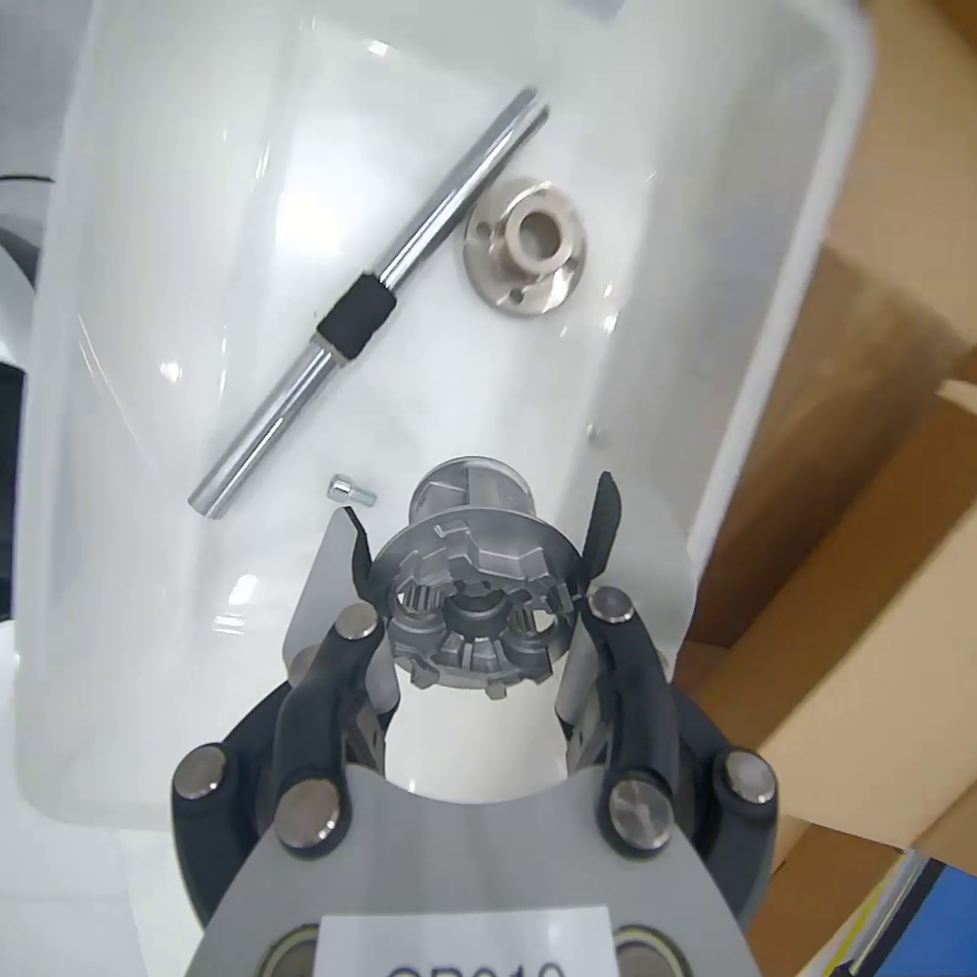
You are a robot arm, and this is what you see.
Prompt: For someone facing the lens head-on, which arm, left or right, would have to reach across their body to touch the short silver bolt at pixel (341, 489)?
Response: left

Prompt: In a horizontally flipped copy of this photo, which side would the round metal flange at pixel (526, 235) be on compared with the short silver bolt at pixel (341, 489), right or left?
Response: left

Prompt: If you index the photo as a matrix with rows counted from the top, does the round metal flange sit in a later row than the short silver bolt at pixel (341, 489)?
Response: no

